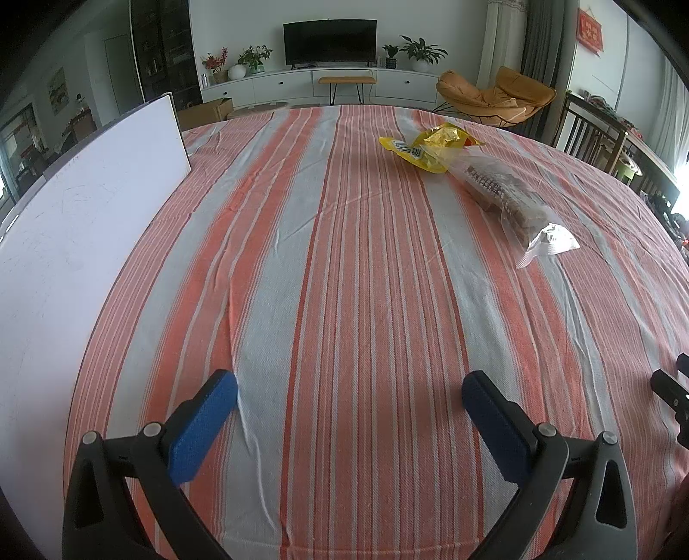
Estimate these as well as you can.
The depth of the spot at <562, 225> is 6.1 inches.
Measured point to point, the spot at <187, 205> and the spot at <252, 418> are 7.2 inches apart.
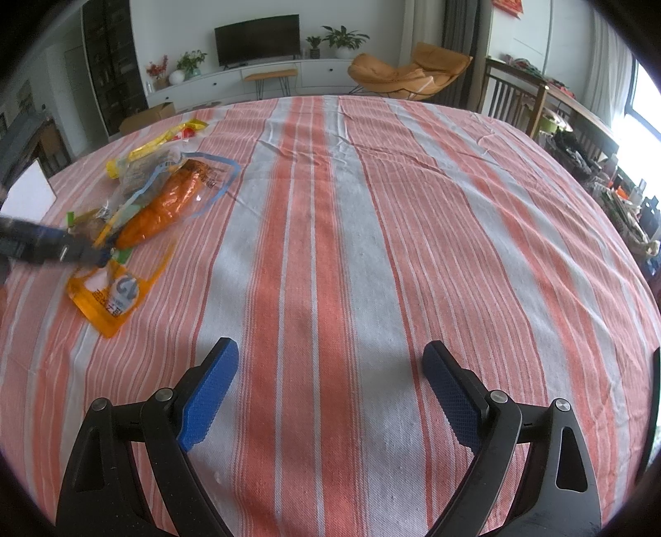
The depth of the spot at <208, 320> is 5.2 inches.
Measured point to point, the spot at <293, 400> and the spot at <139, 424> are 2.8 inches apart.
